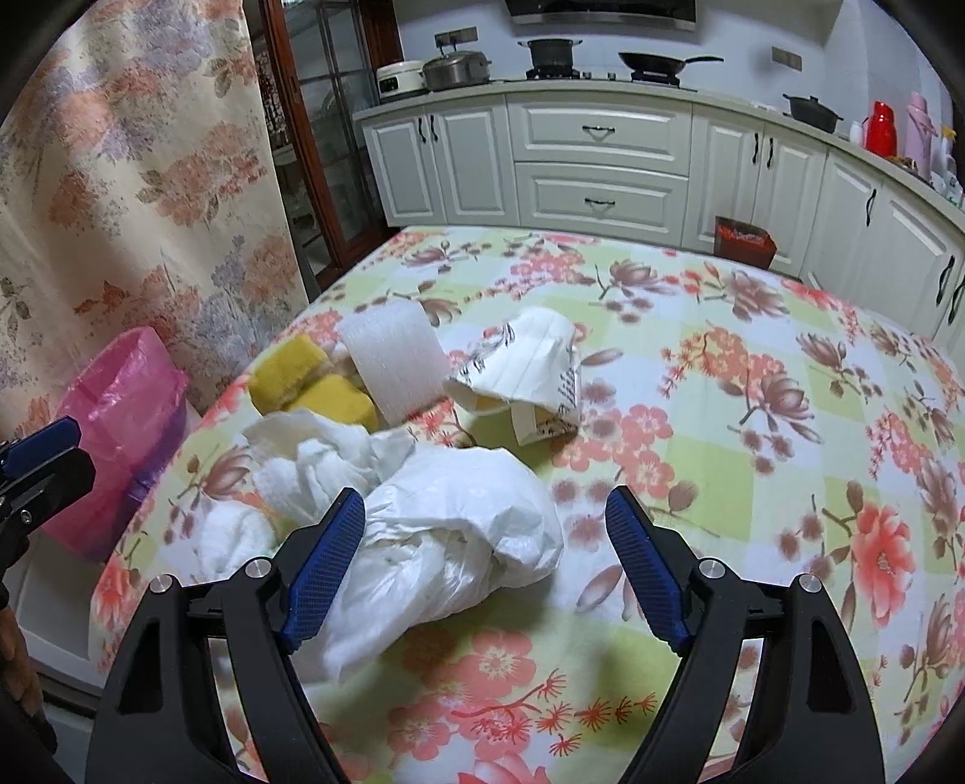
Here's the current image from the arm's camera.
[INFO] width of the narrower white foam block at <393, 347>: 5.1 cm.
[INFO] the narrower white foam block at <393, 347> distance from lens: 21.1 cm.
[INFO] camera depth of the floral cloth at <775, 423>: 18.3 cm.
